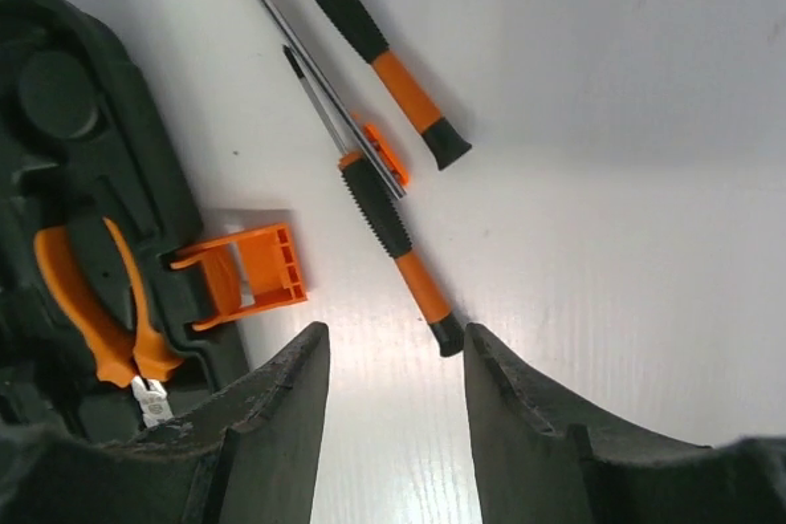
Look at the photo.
- Which sideways error, right or left from the camera's view, does the gripper have when the orange latch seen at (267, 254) is the reference?
= right
- If the image were rotated a full 360 degrees, which side would the orange latch be on, right or left?
= left
